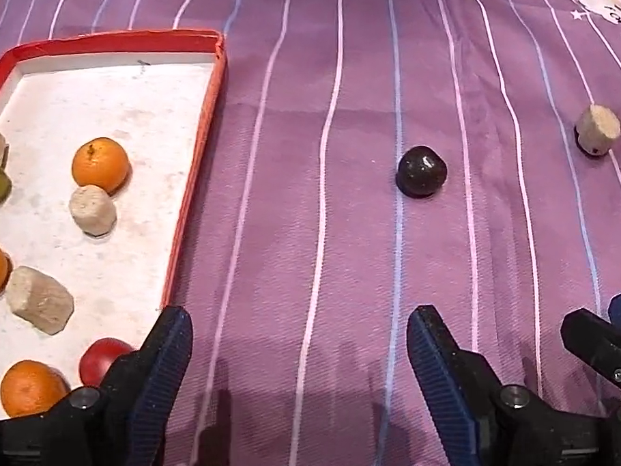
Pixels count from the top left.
### With x increasing to the right across the image, is the x-coordinate of the dark plum less than that of the beige chunk? Format: JSON
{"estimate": "yes"}

### If the dark plum is tapped gently on its left side as the camera sees it, so it shifts a bit, are the beige chunk and the dark plum closer together or further apart afterwards? Format: JSON
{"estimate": "closer together"}

